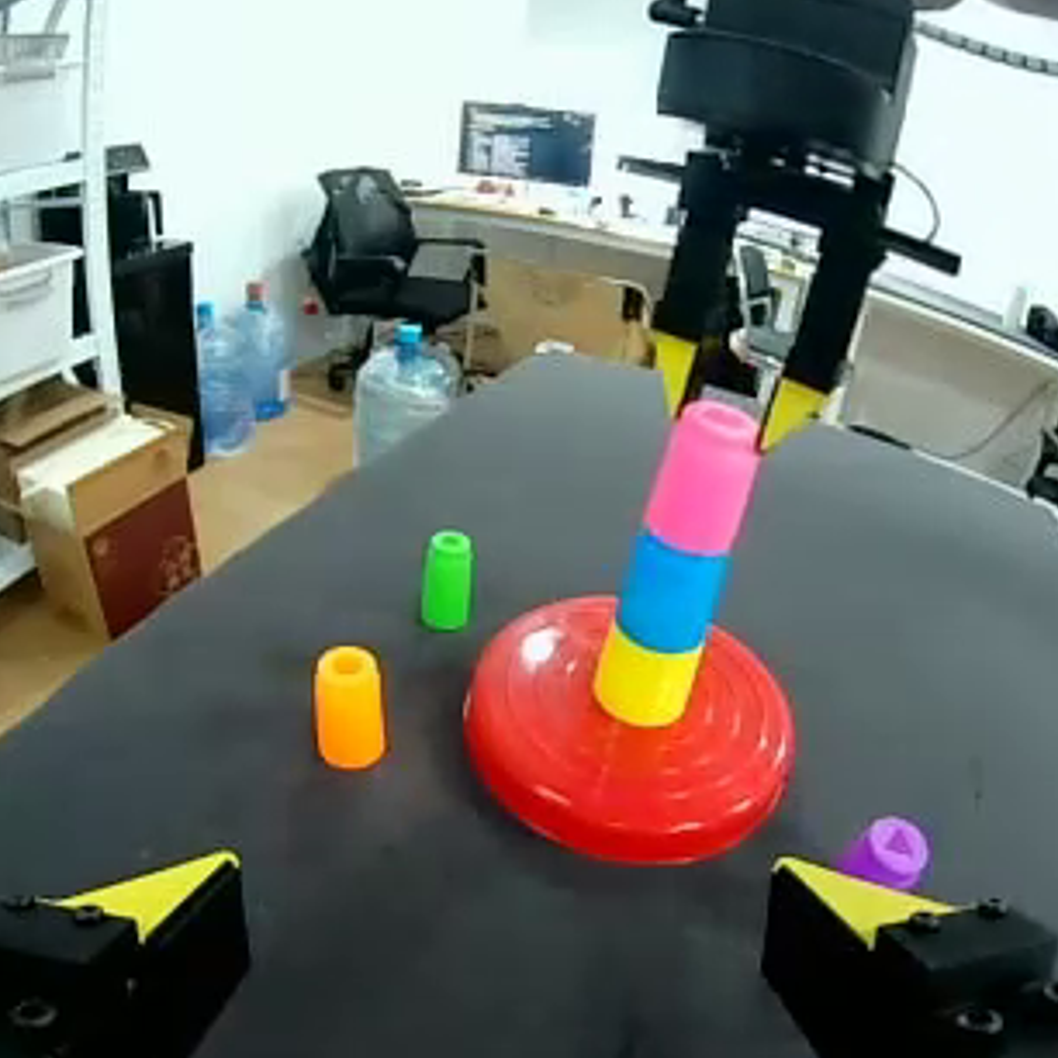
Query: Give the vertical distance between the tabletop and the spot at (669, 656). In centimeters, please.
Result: 6.7 centimetres
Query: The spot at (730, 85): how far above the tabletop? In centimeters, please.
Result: 30.1 centimetres
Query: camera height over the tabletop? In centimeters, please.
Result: 27.1 centimetres
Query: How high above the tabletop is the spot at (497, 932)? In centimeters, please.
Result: 0.0 centimetres
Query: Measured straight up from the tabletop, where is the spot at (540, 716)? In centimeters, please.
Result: 2.6 centimetres
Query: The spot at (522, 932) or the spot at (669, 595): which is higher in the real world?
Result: The spot at (669, 595)
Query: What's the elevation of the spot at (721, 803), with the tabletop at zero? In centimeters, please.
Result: 2.3 centimetres
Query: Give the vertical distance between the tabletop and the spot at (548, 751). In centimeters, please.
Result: 2.5 centimetres
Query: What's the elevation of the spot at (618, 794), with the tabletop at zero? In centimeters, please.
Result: 2.4 centimetres
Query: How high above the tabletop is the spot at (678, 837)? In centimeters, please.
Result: 1.7 centimetres
